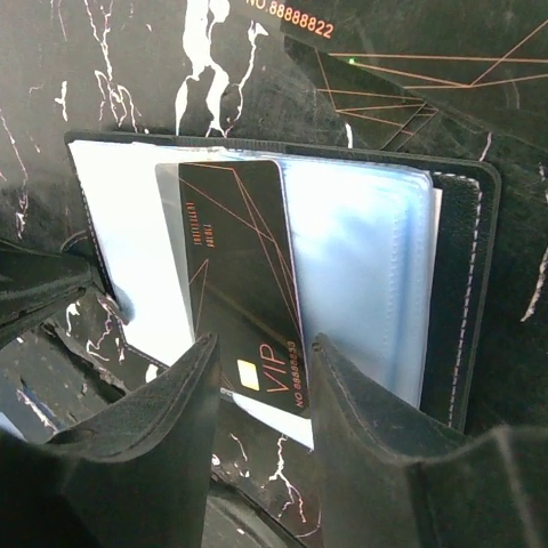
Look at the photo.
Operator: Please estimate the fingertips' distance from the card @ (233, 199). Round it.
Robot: 4 centimetres
